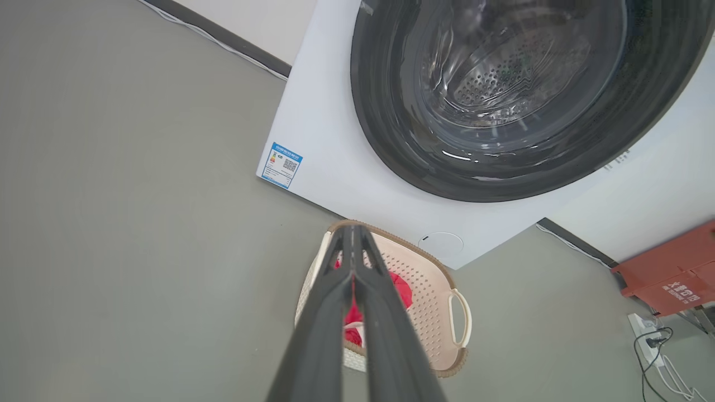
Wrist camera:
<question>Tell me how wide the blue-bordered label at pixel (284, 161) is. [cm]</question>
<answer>8 cm</answer>
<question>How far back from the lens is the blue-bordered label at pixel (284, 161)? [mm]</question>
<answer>665 mm</answer>
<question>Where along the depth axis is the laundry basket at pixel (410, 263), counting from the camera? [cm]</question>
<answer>62 cm</answer>
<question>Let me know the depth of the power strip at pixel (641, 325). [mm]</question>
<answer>1320 mm</answer>
